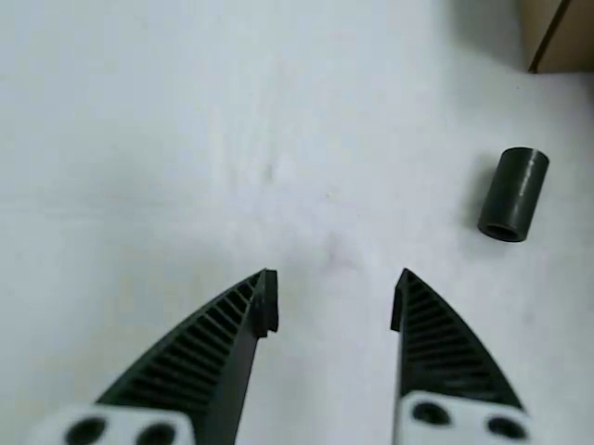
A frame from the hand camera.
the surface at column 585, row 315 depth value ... 15.5 cm.
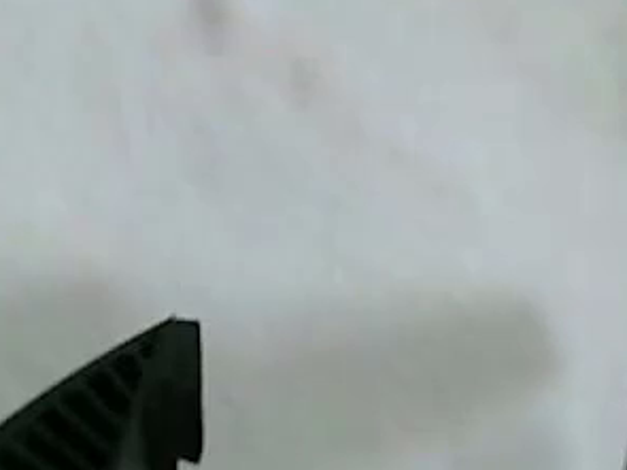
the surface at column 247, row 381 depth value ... 13.7 cm.
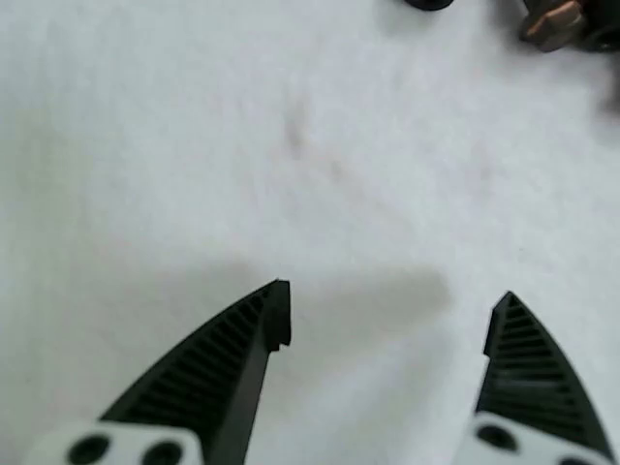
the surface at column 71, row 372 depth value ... 14.0 cm.
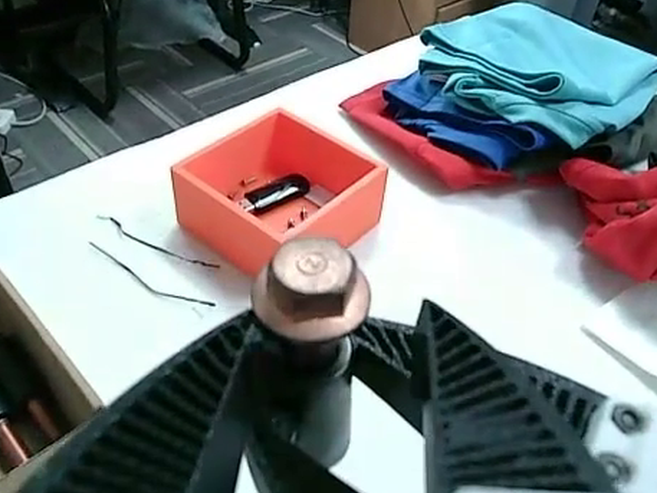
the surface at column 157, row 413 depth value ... 9.7 cm.
